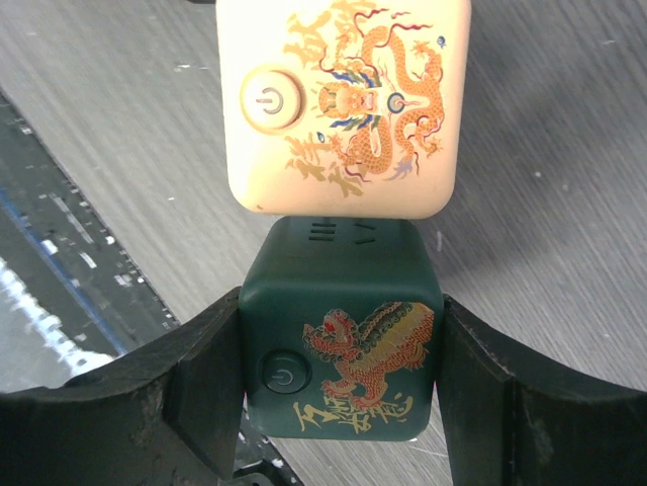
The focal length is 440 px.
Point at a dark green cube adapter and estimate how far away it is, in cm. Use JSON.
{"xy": [340, 301], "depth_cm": 11.3}
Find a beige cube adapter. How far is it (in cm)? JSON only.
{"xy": [343, 68], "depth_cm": 9.6}
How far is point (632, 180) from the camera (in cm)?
16.6
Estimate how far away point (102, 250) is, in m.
0.281
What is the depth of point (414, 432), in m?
0.129
